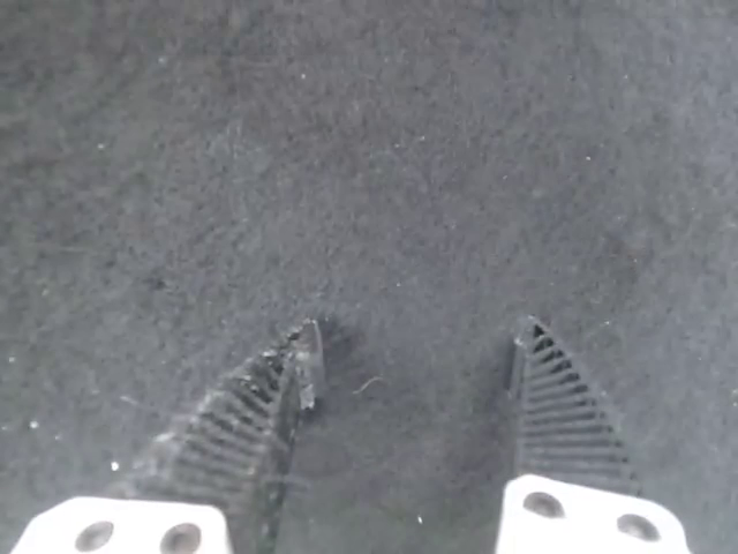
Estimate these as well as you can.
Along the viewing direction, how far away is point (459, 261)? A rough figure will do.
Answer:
13 cm
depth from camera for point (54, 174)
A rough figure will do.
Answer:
11 cm
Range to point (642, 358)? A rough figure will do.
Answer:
15 cm
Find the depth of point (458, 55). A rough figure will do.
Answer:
12 cm
